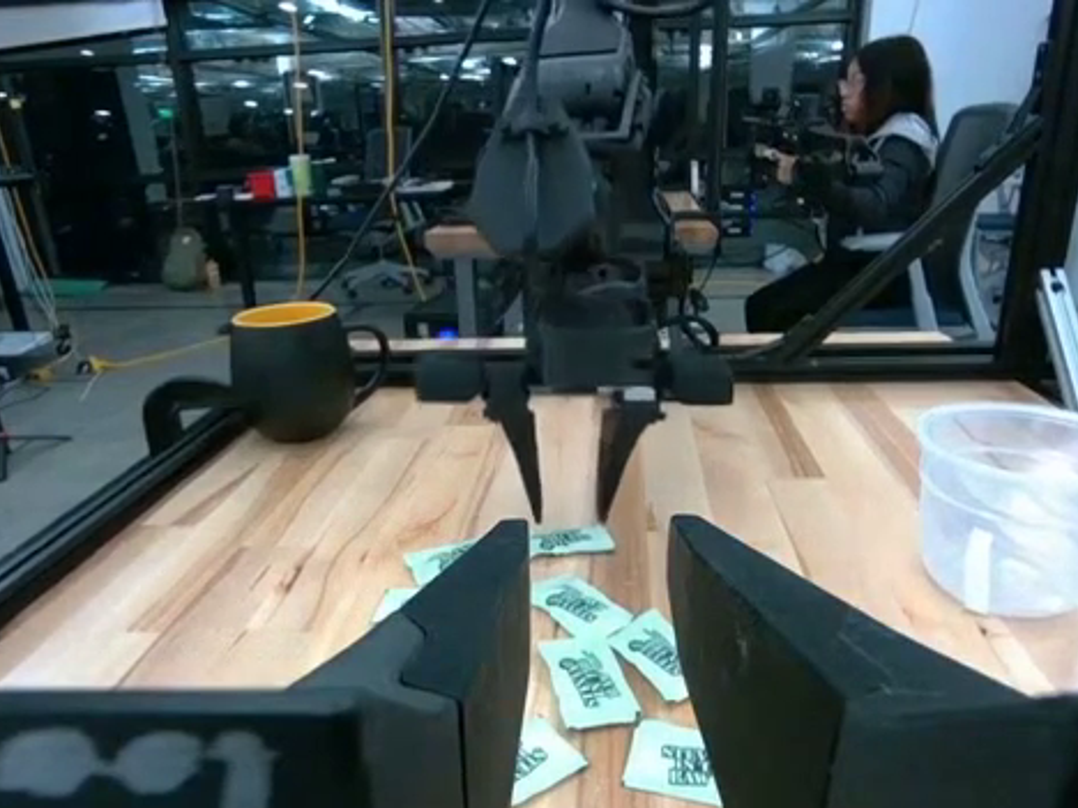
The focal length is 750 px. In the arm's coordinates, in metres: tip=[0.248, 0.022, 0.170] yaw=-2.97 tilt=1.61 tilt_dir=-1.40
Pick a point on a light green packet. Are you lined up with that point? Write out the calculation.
Light green packet: pixel (549, 760)
Where the gripper would land if it went straight down: below the image
Error right in the image ≈ -0.014 m
Error up in the image ≈ 0.150 m
Image right, in the arm's axes = (cos(yaw), sin(yaw)) = (cos(-2.97), sin(-2.97)) = (-0.985, -0.171)
Image up, in the arm's axes = (-sin(yaw), cos(yaw)) = (0.171, -0.985)
Move = error right × image right + error up × image up = -0.014 × (-0.985, -0.171) + 0.150 × (0.171, -0.985) = (0.039, -0.145) m
New position = tip + move = (0.248, 0.022) + (0.039, -0.145) = (0.287, -0.123) m
Distance to move = √(0.039² + (-0.145)²) = 0.150 m
Lined up (within 0.02 m)? 0.150 ≥ 0.02, so no
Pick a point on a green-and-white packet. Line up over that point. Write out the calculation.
Green-and-white packet: pixel (590, 689)
Where the gripper would land if it went straight down: below the image
Error right in the image ≈ 0.006 m
Error up in the image ≈ 0.191 m
Image right, in the arm's axes = (cos(yaw), sin(yaw)) = (cos(-2.97), sin(-2.97)) = (-0.985, -0.171)
Image up, in the arm's axes = (-sin(yaw), cos(yaw)) = (0.171, -0.985)
Move = error right × image right + error up × image up = 0.006 × (-0.985, -0.171) + 0.191 × (0.171, -0.985) = (0.027, -0.189) m
New position = tip + move = (0.248, 0.022) + (0.027, -0.189) = (0.275, -0.167) m
Distance to move = √(0.027² + (-0.189)²) = 0.191 m
Lined up before moving (within 0.02 m)? 0.191 ≥ 0.02, so no
